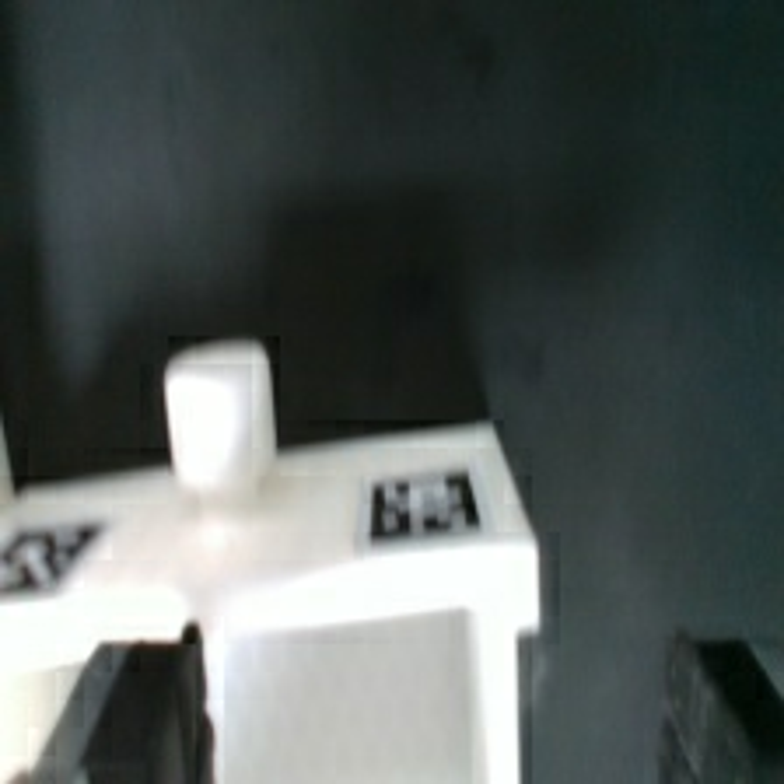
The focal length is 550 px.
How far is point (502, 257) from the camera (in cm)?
12.6
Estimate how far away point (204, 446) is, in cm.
10.1
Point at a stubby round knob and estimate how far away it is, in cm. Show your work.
Pixel: (222, 414)
Endpoints: (170, 421), (275, 410)
Size in the image = √((275 − 170)² + (421 − 410)²) = 106 px
Physical size ≈ 1.9 cm
Depth = focal length × physical size ÷ size in the image = 550 × 1.9 ÷ 106 = 9.9 cm
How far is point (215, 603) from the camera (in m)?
0.09
